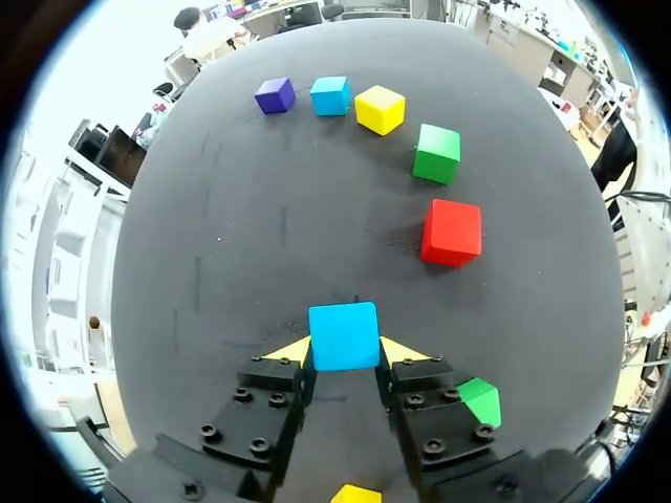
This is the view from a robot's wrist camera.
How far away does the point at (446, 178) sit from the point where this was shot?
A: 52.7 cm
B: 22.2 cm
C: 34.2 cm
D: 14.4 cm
D
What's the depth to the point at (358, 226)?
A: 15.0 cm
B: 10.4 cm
A
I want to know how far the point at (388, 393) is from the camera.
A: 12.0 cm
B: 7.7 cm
B
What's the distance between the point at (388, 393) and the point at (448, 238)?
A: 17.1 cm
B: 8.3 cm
B
